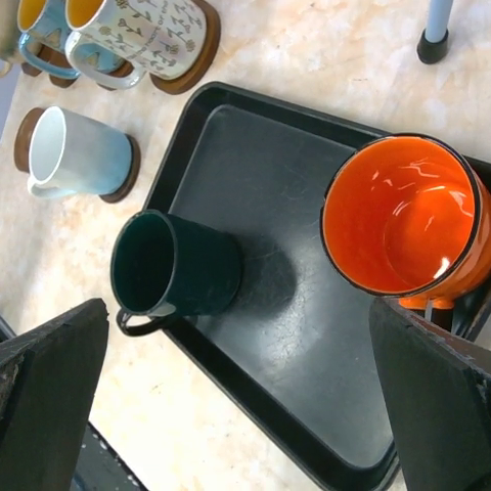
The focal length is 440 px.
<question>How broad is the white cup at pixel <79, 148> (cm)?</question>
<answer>12.0 cm.</answer>
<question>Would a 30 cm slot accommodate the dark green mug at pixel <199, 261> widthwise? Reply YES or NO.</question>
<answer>YES.</answer>
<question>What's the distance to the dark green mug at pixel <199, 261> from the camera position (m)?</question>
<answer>0.360 m.</answer>
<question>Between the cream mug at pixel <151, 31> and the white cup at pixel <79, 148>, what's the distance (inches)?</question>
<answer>5.8 in.</answer>
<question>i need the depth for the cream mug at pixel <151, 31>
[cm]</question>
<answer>42.9 cm.</answer>
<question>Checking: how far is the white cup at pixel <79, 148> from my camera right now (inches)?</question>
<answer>18.9 in.</answer>
